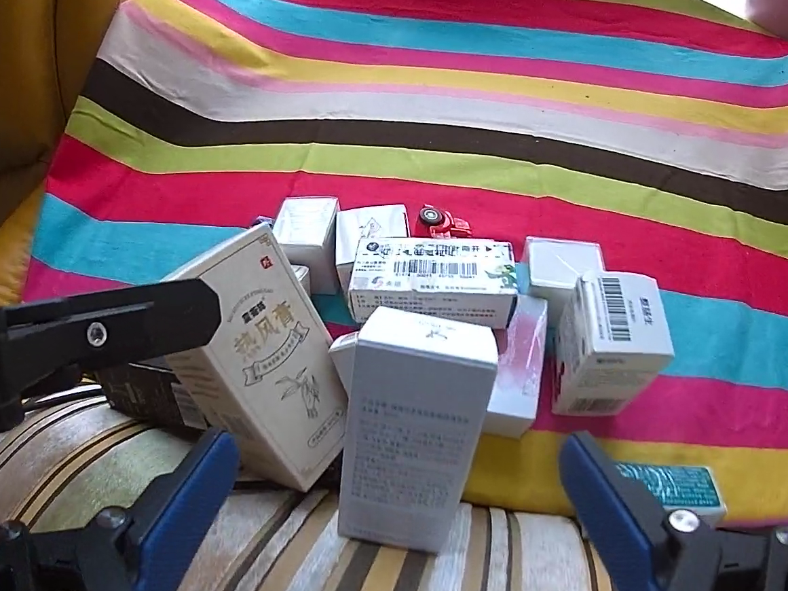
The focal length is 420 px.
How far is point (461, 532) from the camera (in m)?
0.153
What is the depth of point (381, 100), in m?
0.385
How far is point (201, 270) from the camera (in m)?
0.138
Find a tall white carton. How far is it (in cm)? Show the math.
Position in the image: (413, 420)
Edges: (347, 418), (477, 444)
Size in pixels = √((477 − 347)² + (444 − 418)²) = 133 px
Actual size ≈ 4.0 cm
Distance = focal length × actual size / size in pixels = 420 × 4.0 / 133 = 12.6 cm
